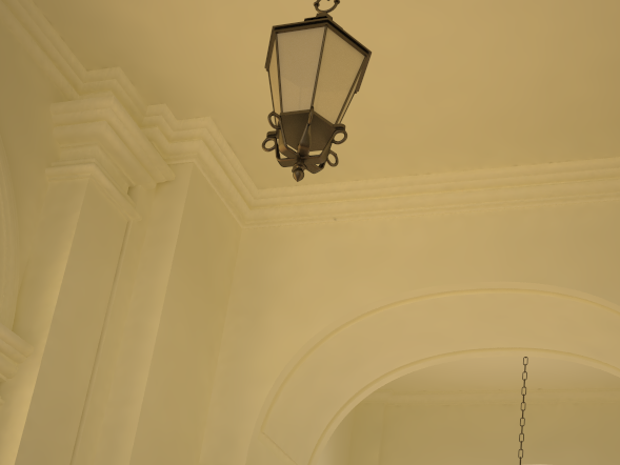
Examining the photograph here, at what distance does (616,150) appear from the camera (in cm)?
748

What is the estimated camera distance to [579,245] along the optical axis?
24.4 ft

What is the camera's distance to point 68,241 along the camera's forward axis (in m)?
6.85

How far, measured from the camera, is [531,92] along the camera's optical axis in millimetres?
7093

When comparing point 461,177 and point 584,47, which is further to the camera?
point 461,177

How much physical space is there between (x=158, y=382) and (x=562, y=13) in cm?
389

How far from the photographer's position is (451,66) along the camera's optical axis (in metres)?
7.01

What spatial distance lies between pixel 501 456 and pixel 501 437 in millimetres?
257

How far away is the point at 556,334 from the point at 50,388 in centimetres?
429

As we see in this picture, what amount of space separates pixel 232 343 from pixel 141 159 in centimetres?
170

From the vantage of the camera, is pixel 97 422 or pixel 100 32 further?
pixel 100 32

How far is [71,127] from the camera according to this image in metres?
7.33

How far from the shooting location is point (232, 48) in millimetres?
7205

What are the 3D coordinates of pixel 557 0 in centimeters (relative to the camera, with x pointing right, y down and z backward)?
(162, -149, -636)

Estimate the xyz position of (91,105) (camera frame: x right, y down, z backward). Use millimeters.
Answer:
(-1608, -902, -7249)

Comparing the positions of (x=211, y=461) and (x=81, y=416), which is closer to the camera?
(x=81, y=416)

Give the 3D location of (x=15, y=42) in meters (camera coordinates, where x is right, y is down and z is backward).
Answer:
(-2.08, -1.30, -7.09)

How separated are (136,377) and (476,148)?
10.8ft

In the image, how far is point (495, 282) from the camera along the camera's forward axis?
7.53m

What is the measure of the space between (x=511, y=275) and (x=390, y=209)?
1.28m

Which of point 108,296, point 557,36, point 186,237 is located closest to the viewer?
point 557,36

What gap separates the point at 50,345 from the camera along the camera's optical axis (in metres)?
6.45

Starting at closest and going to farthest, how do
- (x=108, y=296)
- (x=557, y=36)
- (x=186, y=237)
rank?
(x=557, y=36) → (x=108, y=296) → (x=186, y=237)
